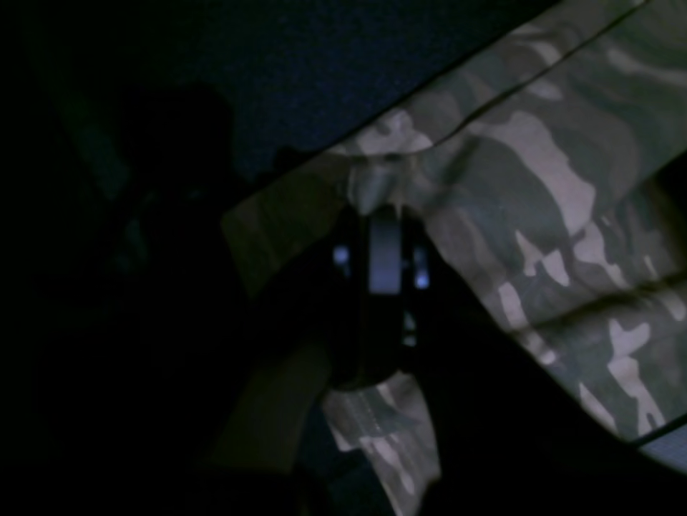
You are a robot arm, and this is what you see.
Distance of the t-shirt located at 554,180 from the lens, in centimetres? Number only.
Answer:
17.1
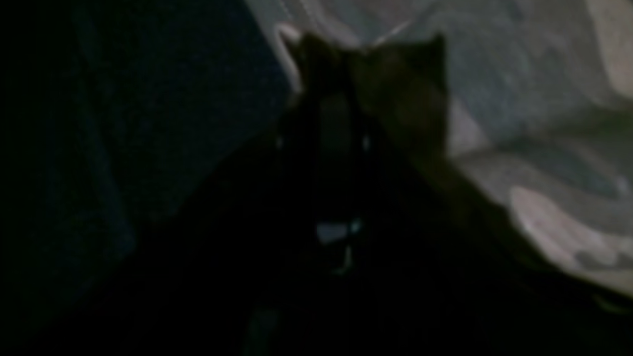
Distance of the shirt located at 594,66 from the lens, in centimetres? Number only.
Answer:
10.2
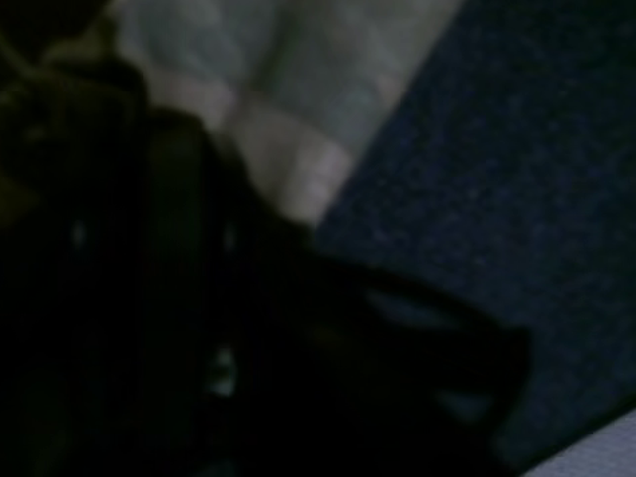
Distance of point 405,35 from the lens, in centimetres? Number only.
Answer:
11.4
